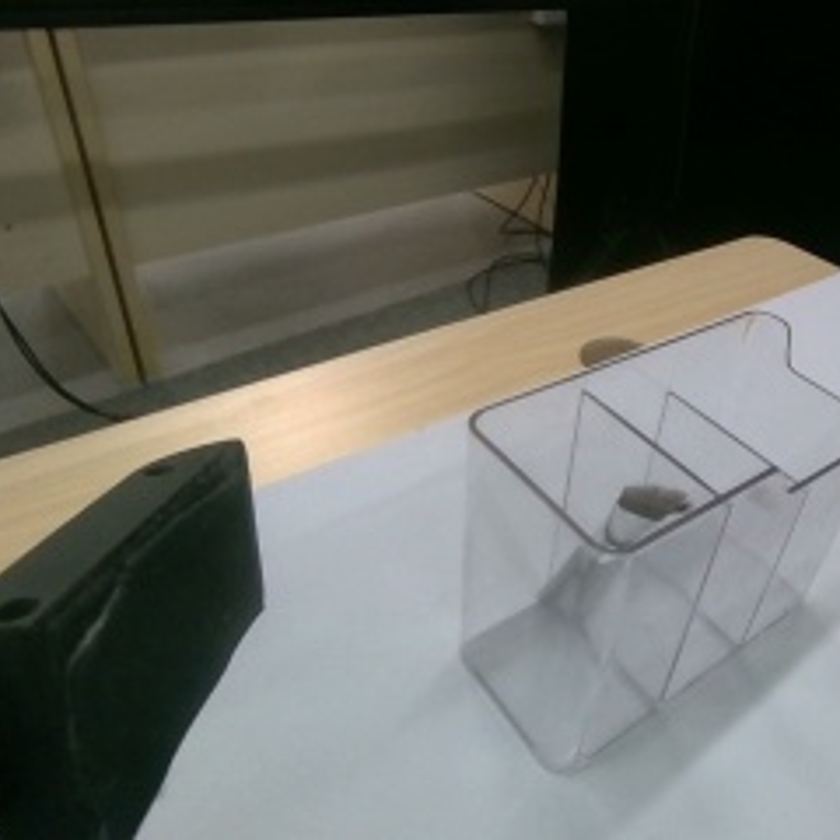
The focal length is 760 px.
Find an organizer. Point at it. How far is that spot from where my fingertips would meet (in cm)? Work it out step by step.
Where the fingertips would meet: at (594, 470), depth ≈ 11.4 cm
Organizer: at (666, 474), depth ≈ 20.8 cm
Ahead = object depth − fingertip depth = 20.8 − 11.4 = 9.4 cm
Right of the fingertips ≈ 2.8 cm
Down from the fingertips ≈ 0.7 cm
Distance = √(ahead² + right² + down²) = √(9.4² + 2.8² + 0.7²) = 9.8 cm
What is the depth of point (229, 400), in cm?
39.6
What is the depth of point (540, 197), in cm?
200.1
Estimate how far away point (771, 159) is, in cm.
123.1
